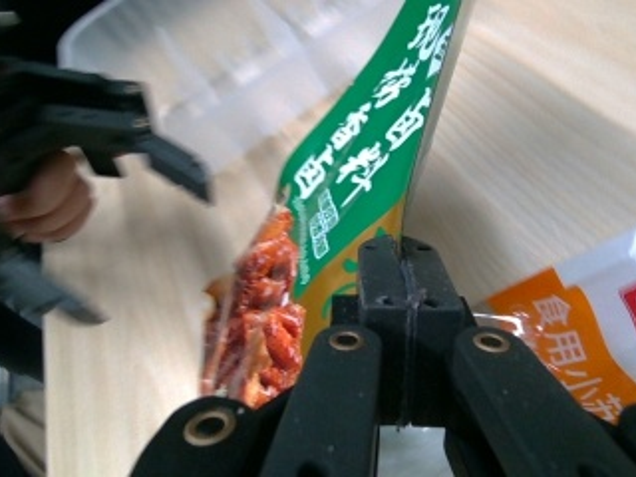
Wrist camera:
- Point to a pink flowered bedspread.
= Pink flowered bedspread not visible.
- What's the z-distance of the pouch at pixel x=366, y=169 from the camera? I need it in centimeters. Number only.
= 15.3
- is the point at x=344, y=187 further away than 8 centimetres from cam
Return a boolean.
= True
